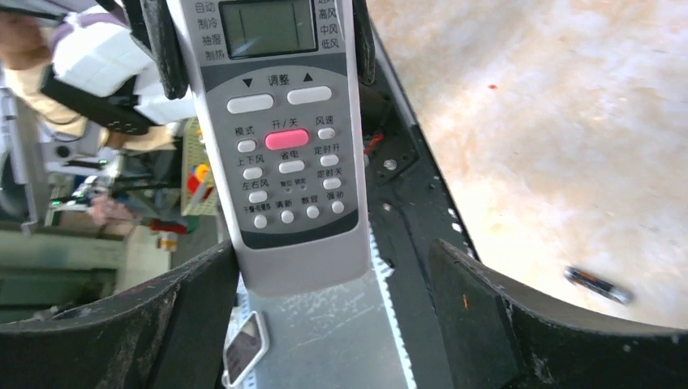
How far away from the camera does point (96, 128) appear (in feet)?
2.14

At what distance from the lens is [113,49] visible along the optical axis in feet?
1.07

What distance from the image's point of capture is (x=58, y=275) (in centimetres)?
385.2

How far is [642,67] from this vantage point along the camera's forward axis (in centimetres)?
26.7

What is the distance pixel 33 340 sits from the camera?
0.155 ft

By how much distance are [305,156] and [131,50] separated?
0.990 ft

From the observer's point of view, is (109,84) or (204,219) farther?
(204,219)

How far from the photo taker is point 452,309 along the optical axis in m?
0.12

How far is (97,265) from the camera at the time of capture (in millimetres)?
4103

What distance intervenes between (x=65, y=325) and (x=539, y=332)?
8.7 cm

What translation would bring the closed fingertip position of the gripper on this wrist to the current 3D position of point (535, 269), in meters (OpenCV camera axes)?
(0.169, 0.042, 0.152)

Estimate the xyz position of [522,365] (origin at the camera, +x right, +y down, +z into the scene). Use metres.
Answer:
(0.038, 0.036, 0.074)

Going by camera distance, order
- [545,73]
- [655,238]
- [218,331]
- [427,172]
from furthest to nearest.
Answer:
[427,172] → [545,73] → [655,238] → [218,331]

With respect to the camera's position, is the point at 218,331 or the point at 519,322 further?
the point at 218,331

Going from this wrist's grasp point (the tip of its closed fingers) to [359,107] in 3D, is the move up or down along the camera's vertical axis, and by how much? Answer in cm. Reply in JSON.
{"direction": "up", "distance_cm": 5.1}

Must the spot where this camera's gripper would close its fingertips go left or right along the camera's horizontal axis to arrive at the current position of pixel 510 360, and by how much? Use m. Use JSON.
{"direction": "right", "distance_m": 0.042}

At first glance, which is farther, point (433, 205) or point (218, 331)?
point (433, 205)

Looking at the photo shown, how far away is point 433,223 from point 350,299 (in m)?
0.16

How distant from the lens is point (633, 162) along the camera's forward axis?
261mm

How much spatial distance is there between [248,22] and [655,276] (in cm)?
30.0

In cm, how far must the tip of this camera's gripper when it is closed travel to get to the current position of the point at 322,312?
38.3

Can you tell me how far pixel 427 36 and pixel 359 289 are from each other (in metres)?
0.34

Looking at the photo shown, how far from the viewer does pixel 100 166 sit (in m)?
2.68

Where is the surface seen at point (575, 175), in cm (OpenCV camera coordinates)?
(19.3, -1.8, 29.0)

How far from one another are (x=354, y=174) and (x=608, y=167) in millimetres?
249

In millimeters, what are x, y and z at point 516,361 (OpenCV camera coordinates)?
(38, 36, 77)

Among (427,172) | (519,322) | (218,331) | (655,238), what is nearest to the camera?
(519,322)
